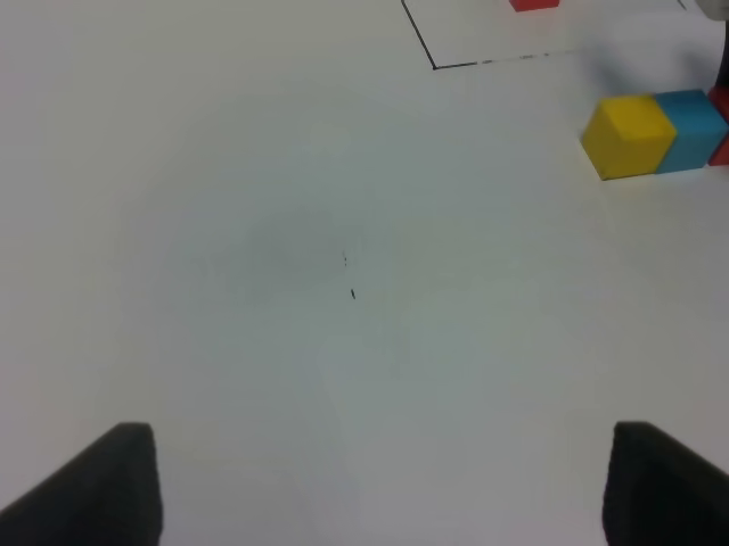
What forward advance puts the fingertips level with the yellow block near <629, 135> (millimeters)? I'd say 341 mm.
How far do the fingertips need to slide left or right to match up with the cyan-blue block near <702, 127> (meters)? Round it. About 0.21 m right, I think.
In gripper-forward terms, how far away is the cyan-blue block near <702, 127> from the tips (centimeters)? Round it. 35 cm or so.
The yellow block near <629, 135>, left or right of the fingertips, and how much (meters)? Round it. Probably 0.16 m right.
